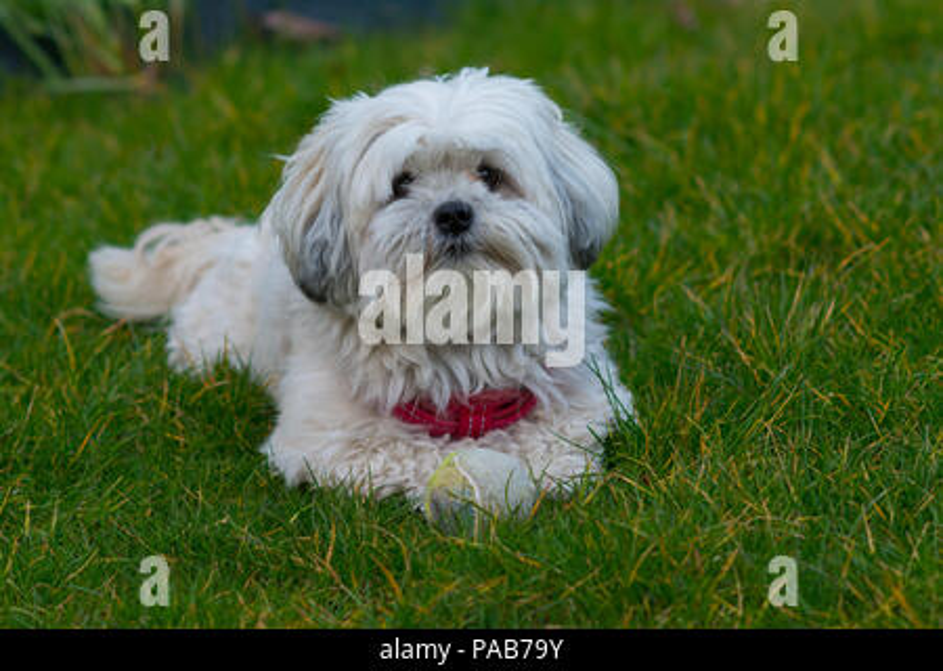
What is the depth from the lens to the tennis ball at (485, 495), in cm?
318.3
